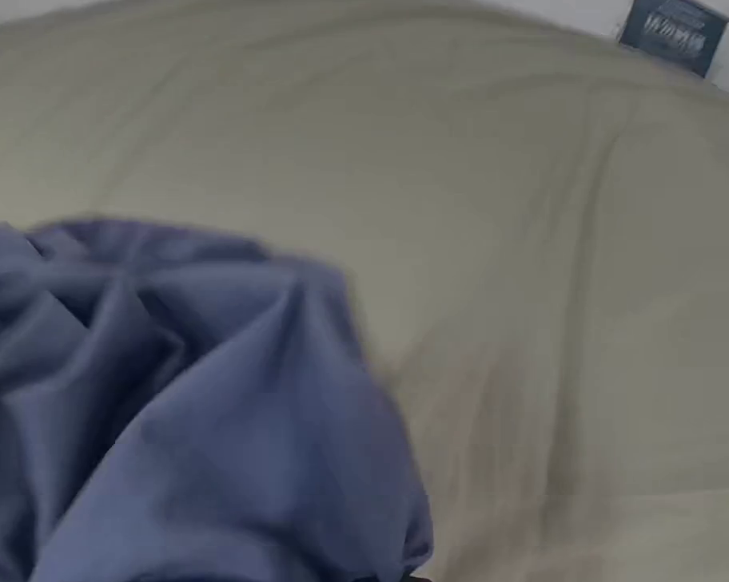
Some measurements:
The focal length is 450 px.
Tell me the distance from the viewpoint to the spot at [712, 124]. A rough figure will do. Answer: 392 mm
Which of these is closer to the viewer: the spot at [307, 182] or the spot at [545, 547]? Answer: The spot at [545, 547]
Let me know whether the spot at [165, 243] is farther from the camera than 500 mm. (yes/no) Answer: No
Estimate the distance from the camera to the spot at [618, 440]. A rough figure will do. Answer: 159 mm
